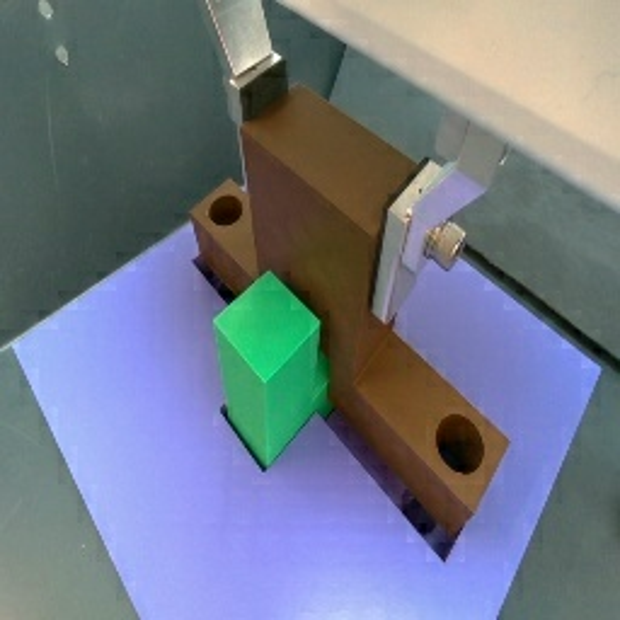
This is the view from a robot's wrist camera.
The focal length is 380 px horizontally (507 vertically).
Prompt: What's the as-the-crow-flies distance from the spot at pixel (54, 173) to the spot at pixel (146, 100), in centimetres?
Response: Approximately 7.6 centimeters

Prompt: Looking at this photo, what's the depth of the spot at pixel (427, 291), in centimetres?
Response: Approximately 23.3 centimeters

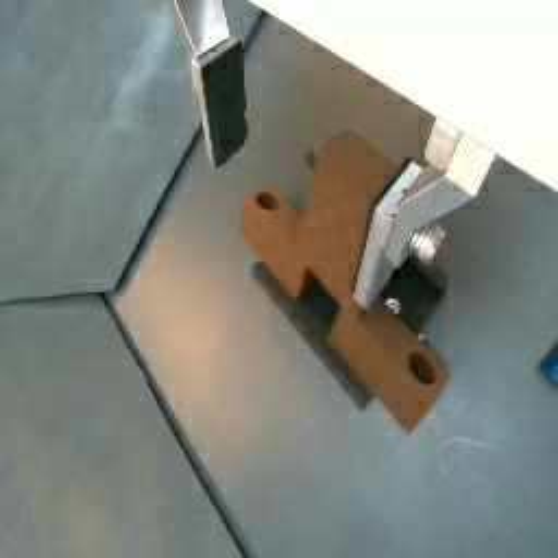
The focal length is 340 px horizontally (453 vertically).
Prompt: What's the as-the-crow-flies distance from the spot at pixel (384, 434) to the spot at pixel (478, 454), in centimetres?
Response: Approximately 6.2 centimeters

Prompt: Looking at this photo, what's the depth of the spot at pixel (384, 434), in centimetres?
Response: Approximately 25.9 centimeters

